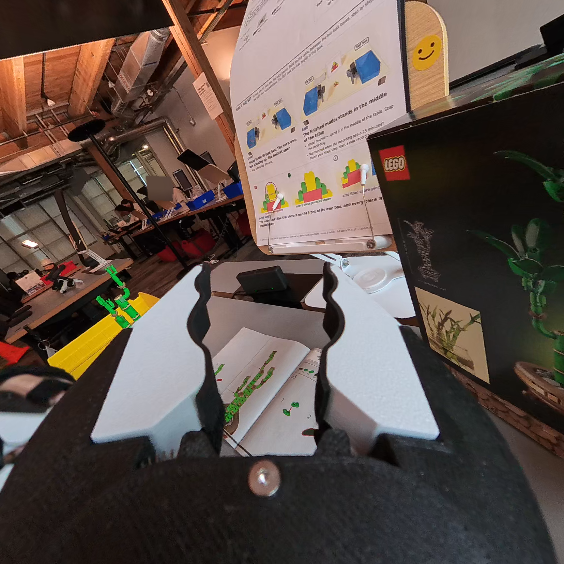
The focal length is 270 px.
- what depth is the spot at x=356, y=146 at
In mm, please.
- The camera is 334 millimetres from the spot at x=356, y=146.
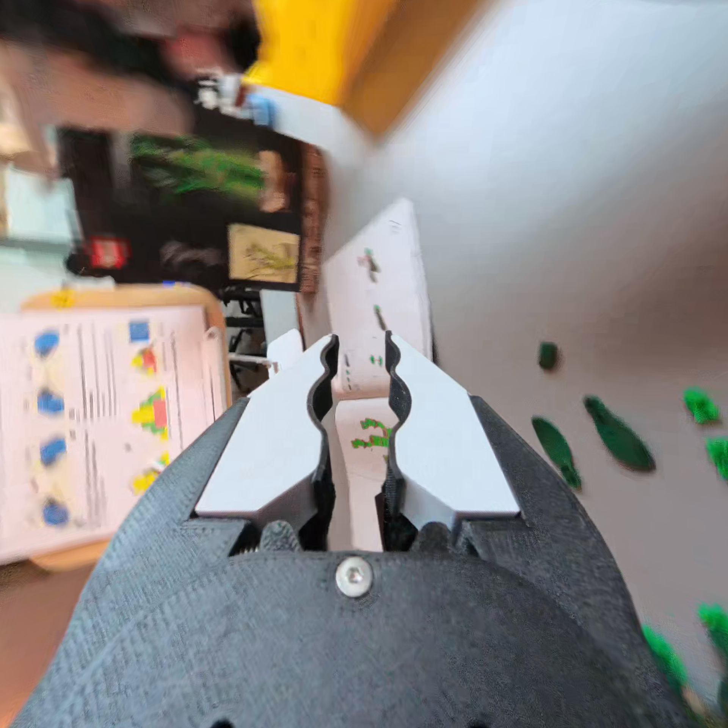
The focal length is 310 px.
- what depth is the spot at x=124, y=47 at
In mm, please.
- The camera is 153 millimetres from the spot at x=124, y=47.
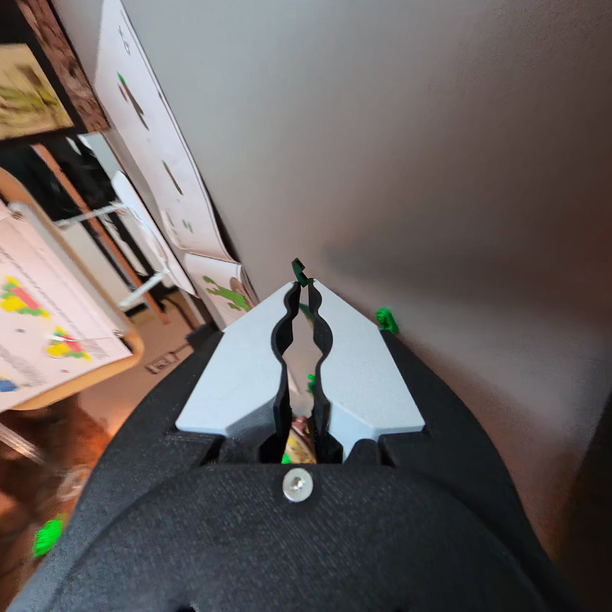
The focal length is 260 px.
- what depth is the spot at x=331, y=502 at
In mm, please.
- The camera is 48 millimetres from the spot at x=331, y=502.
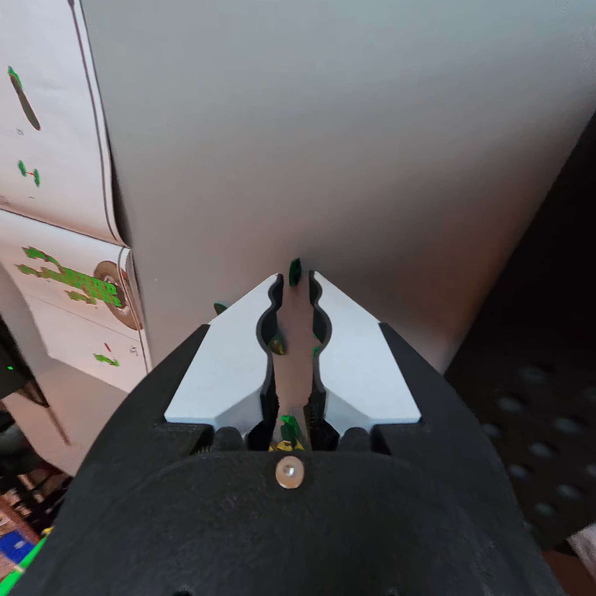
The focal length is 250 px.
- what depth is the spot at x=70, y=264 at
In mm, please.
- The camera is 219 millimetres from the spot at x=70, y=264.
